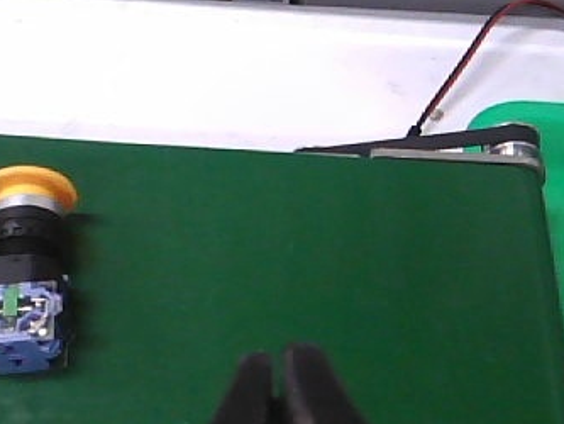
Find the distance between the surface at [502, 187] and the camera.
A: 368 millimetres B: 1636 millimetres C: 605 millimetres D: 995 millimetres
A
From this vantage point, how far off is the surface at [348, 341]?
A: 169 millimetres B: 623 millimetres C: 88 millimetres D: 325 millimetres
D
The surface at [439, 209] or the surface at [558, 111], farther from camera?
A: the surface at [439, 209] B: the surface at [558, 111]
B
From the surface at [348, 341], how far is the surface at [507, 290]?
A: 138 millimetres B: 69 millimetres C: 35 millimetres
B
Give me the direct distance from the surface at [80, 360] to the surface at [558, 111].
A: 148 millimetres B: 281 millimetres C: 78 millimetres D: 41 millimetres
B
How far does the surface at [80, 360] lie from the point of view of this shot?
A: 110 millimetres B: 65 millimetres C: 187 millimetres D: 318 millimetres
D
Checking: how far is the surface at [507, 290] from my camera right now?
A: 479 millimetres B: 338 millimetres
B
